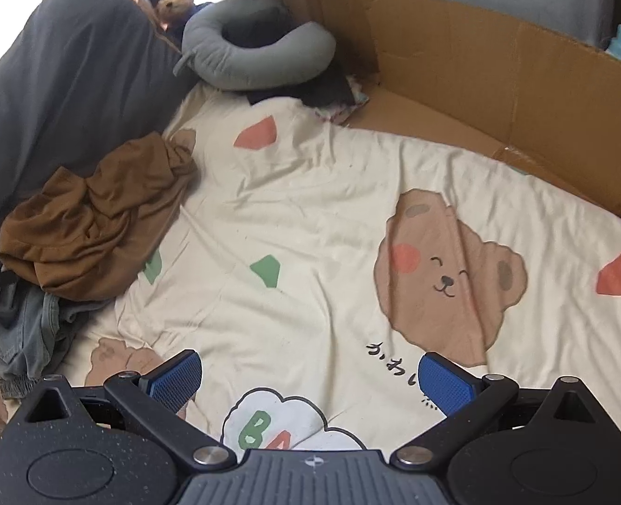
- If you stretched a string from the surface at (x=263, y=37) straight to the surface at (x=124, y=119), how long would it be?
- In the real scene, the surface at (x=263, y=37) and the surface at (x=124, y=119) are separated by 0.30 metres, point to point.
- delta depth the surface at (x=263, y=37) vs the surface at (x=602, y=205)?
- The surface at (x=263, y=37) is more remote from the camera than the surface at (x=602, y=205) by 0.22 metres.
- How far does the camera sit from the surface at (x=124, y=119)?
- The camera sees the surface at (x=124, y=119) at a depth of 0.55 metres.
